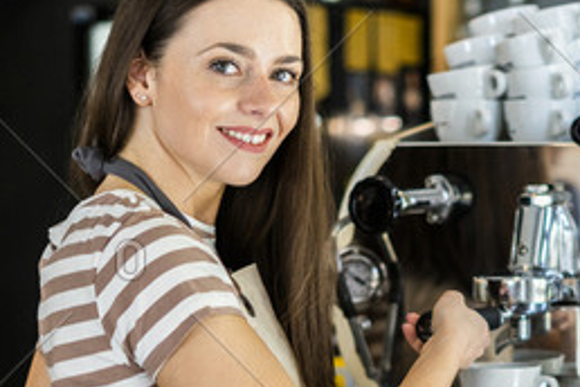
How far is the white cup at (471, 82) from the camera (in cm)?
233.8
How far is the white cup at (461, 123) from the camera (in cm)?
235.2
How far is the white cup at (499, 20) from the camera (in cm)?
241.0
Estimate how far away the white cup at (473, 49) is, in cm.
239.1
